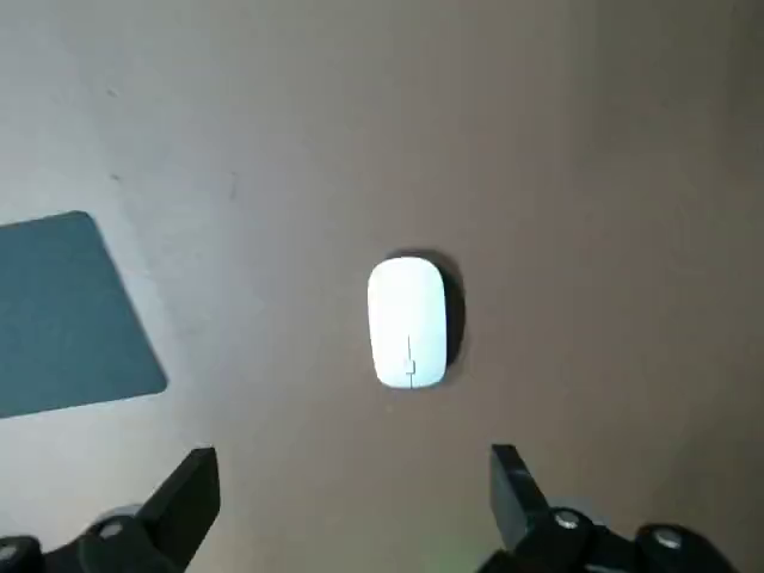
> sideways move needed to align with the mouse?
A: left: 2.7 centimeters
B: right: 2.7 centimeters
B: right: 2.7 centimeters
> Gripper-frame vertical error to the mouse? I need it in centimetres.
Up: 0.5 centimeters
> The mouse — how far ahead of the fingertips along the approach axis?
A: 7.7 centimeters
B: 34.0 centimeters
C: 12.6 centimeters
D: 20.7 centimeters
D: 20.7 centimeters
